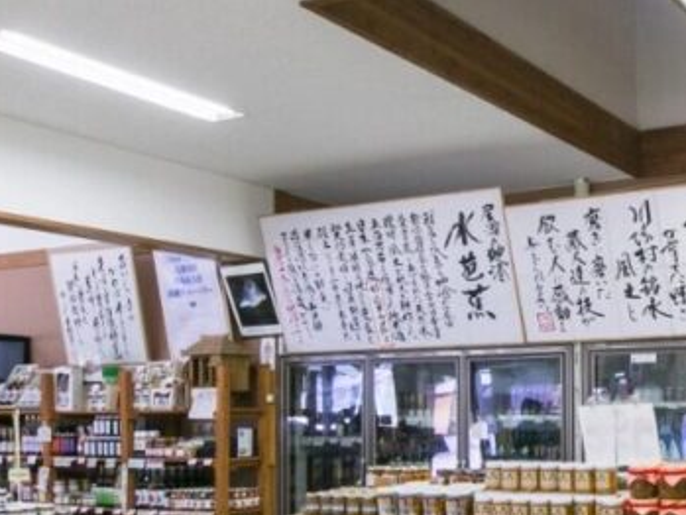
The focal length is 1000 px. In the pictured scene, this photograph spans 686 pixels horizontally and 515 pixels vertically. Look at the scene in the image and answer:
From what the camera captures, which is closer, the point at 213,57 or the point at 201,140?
the point at 213,57

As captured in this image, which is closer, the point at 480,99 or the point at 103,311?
the point at 480,99

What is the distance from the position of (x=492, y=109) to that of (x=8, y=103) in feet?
7.92

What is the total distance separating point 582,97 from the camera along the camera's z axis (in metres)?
6.00

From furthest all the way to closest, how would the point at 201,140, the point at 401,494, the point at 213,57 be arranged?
the point at 201,140 → the point at 213,57 → the point at 401,494

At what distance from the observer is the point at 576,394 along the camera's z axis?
6.08 metres

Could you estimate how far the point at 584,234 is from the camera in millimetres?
5996

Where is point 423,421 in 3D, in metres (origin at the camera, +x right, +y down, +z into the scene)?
(0.56, 1.13, 6.98)

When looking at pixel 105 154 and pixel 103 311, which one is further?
pixel 103 311

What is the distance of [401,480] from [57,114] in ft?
9.06

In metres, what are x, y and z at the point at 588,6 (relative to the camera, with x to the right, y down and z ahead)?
(1.48, -1.51, 6.04)

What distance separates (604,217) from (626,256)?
27 cm

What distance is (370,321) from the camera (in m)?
7.04

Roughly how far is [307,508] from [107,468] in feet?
13.7

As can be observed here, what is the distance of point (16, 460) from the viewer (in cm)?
746

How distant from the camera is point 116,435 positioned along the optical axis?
7.84 meters

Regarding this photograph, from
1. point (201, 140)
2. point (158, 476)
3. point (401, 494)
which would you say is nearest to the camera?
point (401, 494)

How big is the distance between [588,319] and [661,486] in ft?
8.80

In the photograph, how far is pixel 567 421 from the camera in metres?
6.12

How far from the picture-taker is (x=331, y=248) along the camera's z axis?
7076 millimetres

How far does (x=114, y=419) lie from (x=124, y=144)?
7.89ft

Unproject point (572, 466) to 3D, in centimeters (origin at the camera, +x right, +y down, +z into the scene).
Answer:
(89, 82, 380)

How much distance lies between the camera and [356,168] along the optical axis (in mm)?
6820
